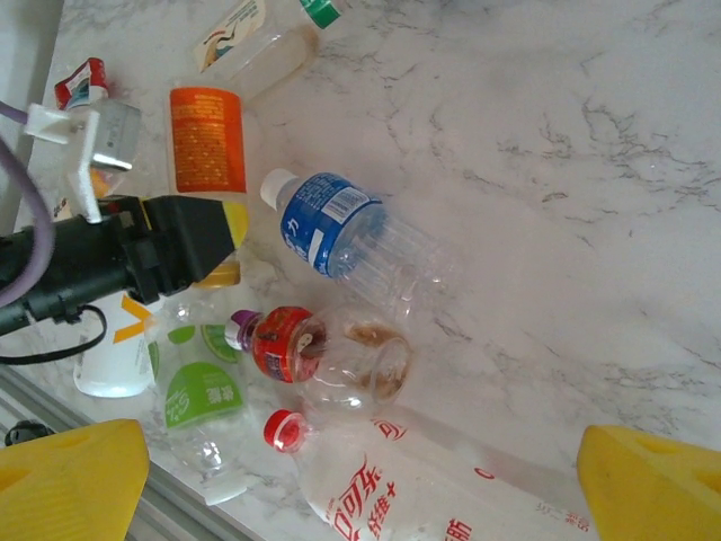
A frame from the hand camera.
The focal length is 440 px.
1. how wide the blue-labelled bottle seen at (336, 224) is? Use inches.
2.5 inches.
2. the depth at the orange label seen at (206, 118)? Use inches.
12.5 inches.
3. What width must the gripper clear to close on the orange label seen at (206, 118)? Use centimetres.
4.8 centimetres.
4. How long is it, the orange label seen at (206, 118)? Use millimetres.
74 millimetres.
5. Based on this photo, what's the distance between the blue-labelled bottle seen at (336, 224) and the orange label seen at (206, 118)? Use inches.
5.1 inches.
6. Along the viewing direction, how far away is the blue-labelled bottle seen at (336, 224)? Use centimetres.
28.3 centimetres.
